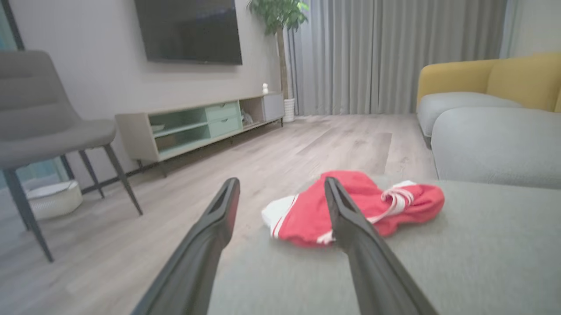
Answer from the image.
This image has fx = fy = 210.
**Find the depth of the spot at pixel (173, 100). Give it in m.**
2.05

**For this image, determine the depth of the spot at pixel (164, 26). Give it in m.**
1.77

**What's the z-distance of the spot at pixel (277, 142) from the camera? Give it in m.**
2.38

